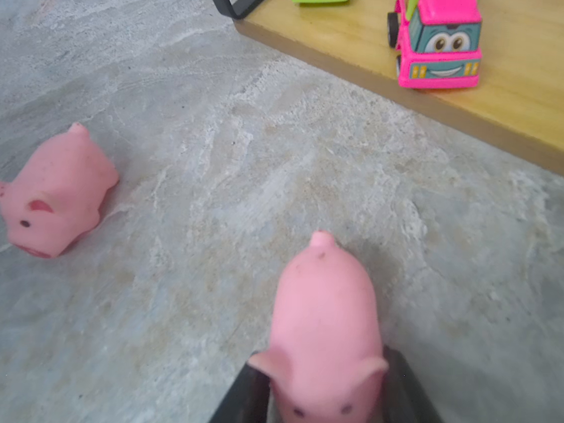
How far is the small pink plastic pig near (51, 200) in front of your fingers, counting only the direction they point in m? Number only.
0.047
Which side would I find the small pink plastic pig near (51, 200) on relative to my fingers, left or right?
left
